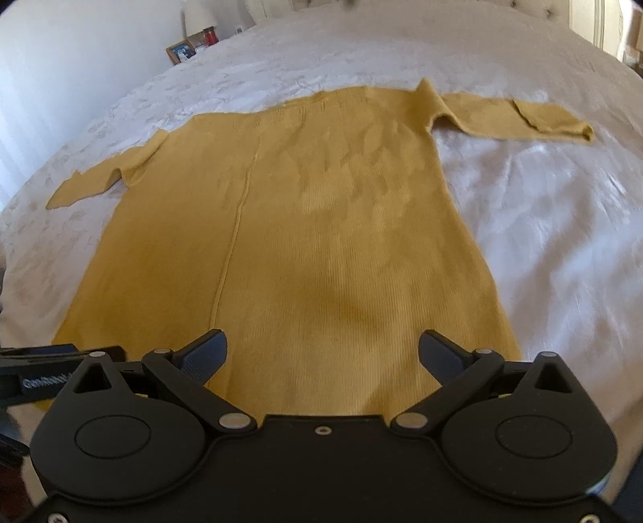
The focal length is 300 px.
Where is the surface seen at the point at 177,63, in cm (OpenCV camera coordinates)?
(-86.4, -119.1, 130.8)

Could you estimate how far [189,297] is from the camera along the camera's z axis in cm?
21.4

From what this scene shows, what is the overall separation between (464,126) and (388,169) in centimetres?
12.0

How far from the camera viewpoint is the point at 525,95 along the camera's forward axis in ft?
1.132

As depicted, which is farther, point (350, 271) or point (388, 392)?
point (350, 271)

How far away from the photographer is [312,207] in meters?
0.247

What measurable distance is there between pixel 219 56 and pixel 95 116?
0.910 metres

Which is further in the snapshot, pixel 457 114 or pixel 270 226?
pixel 457 114

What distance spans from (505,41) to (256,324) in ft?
2.869

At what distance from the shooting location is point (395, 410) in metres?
0.150

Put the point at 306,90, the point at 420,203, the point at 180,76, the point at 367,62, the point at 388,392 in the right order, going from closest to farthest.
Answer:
the point at 388,392 < the point at 420,203 < the point at 306,90 < the point at 367,62 < the point at 180,76

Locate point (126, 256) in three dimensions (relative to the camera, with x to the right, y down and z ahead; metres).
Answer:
(-0.206, -0.011, 0.262)

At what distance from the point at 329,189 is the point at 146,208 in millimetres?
222

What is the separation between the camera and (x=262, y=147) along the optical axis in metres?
0.327

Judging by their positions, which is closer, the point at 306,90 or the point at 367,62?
the point at 306,90

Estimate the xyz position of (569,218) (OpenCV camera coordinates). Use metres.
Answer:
(0.212, -0.041, 0.192)

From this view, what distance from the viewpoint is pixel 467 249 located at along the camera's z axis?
198mm

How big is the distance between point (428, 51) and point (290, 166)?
521 mm

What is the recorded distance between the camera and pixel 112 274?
0.251 metres

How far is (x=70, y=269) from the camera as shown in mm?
276

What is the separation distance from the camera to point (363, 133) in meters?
0.313

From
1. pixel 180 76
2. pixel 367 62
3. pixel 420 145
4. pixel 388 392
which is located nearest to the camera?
pixel 388 392

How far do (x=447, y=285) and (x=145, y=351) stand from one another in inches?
8.81
